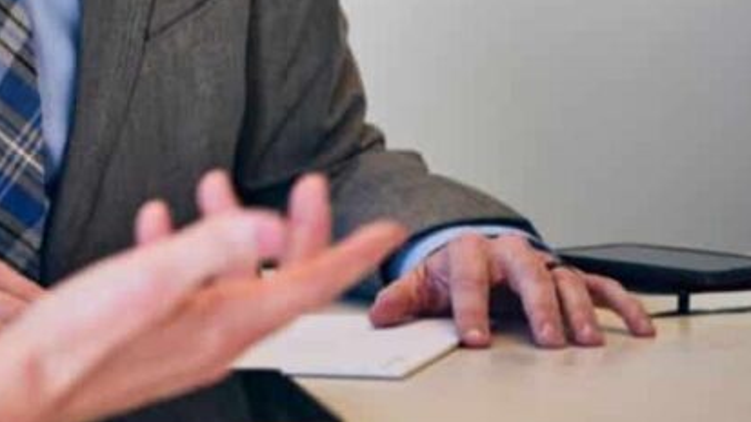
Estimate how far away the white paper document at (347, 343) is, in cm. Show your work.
Opposite edges: (259, 343), (456, 348)
True size ≈ 11.0 cm
Apparent size = √((456 - 259)² + (348 - 343)²) = 197 px
Focal length ≈ 3870 px
Distance = focal length · true size / apparent size = 3870 · 11.0 / 197 = 216.1 cm
